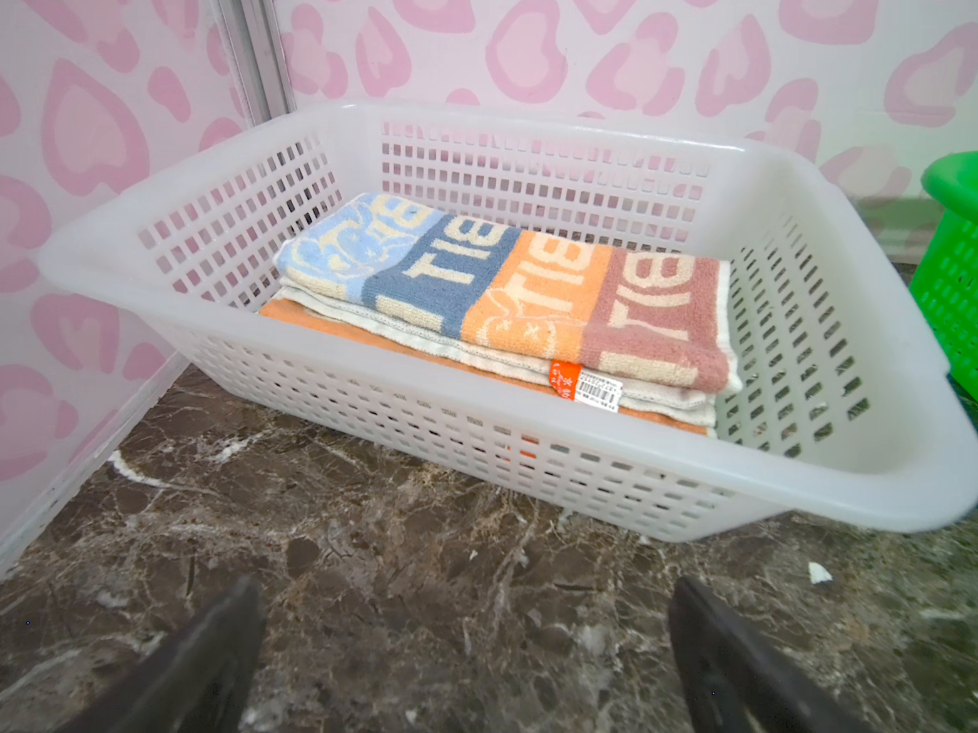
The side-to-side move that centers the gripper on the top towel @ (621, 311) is 3.7 inches to the right.
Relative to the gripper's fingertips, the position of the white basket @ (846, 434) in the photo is higher.
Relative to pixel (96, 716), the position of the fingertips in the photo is higher.
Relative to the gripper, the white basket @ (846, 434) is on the right.
